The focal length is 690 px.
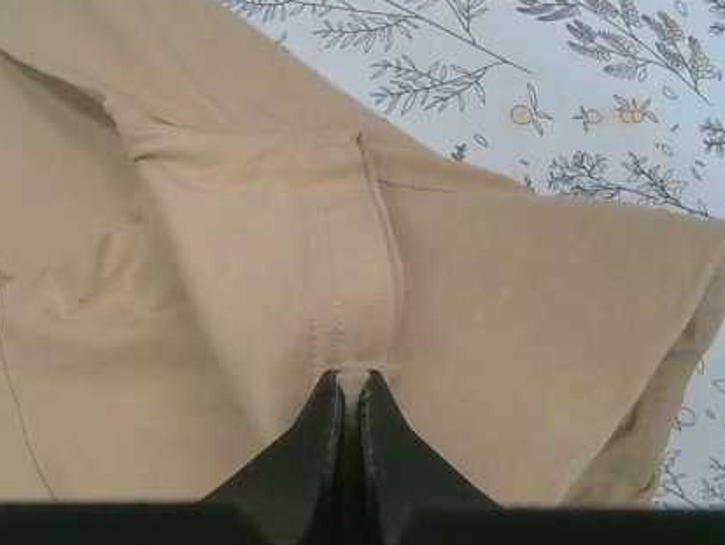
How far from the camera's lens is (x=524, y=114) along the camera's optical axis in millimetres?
276

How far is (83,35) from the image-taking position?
0.287 meters

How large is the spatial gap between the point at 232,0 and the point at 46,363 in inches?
6.86

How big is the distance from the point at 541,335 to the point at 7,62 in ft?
0.868

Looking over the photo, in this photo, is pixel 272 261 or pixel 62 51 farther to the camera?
pixel 62 51

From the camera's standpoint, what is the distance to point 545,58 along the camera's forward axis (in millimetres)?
280

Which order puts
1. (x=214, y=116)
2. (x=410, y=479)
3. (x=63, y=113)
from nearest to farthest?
(x=410, y=479), (x=214, y=116), (x=63, y=113)

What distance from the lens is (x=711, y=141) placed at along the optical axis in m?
0.264

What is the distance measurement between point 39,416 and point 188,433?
64 millimetres

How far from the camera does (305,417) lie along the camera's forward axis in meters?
0.112

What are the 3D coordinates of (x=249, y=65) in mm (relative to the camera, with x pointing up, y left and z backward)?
(84, 46, -281)

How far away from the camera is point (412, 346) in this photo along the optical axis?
0.713 feet

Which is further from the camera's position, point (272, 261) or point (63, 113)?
point (63, 113)

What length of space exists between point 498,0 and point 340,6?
0.217 ft

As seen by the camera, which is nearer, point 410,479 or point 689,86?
point 410,479

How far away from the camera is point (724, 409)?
0.795 ft

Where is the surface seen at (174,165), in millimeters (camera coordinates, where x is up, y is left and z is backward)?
(34, 61, -223)

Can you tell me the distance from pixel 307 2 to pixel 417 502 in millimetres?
265

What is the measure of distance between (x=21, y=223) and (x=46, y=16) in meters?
0.089

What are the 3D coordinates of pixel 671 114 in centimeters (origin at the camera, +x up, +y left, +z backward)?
(6.1, -12.0, -26.8)

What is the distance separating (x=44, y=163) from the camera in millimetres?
300

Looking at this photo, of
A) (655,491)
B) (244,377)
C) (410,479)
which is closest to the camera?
(410,479)

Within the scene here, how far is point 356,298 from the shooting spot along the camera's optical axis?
19.6cm
